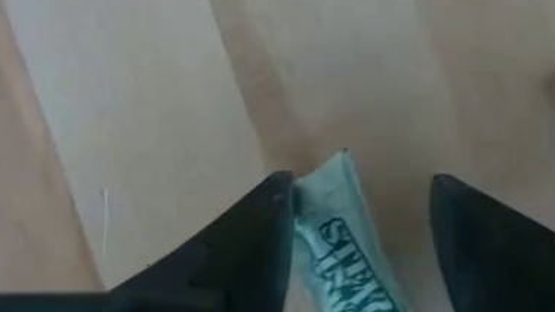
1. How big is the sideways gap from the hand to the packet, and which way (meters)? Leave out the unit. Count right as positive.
-0.005
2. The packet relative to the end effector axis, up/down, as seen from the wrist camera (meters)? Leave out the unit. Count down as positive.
0.014
